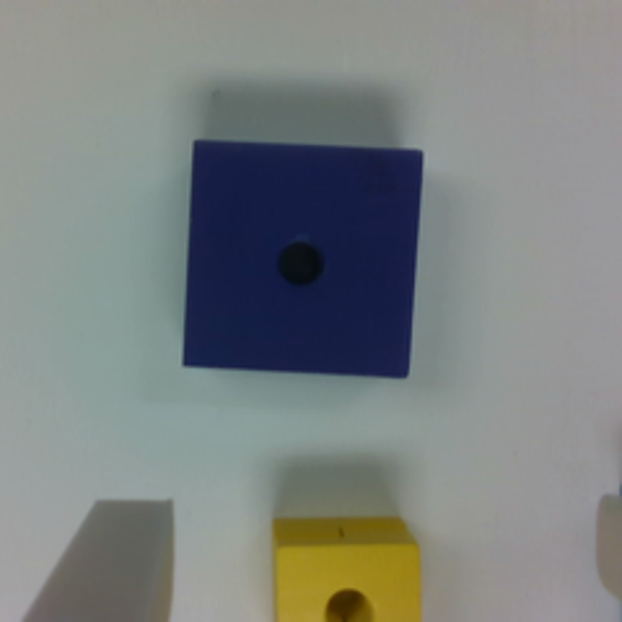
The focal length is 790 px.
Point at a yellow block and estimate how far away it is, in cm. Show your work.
Pixel: (343, 568)
Edges: (276, 570), (418, 570)
Apparent span = 418 - 276 = 142 px
Actual span ≈ 5.0 cm
Distance = focal length × actual span / apparent span = 790 × 5.0 / 142 = 27.8 cm
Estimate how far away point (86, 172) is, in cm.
30.4
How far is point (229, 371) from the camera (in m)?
0.31
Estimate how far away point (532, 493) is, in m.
0.31
